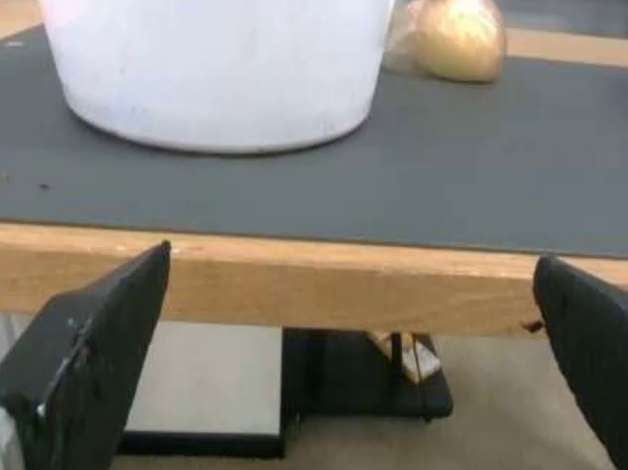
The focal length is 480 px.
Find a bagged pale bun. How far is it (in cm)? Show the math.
Pixel: (457, 31)
Edge pixels: (407, 56), (502, 21)
Size in the image = sqrt((502 - 407)^2 + (56 - 21)^2) = 101 px
True size: about 8.3 cm
Depth = focal length * true size / size in the image = 480 * 8.3 / 101 = 39.4 cm
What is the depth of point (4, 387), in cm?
7.7
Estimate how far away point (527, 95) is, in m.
0.395
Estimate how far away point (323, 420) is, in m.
1.214
